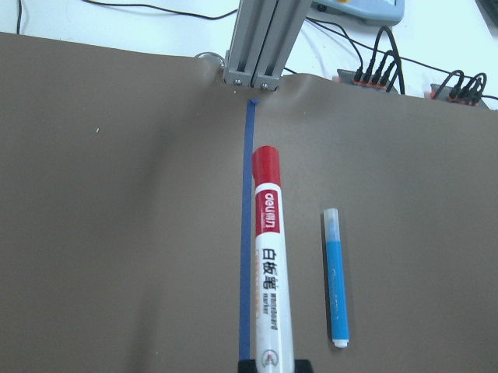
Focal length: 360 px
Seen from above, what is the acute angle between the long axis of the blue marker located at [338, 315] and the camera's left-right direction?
89 degrees
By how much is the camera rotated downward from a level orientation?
64 degrees
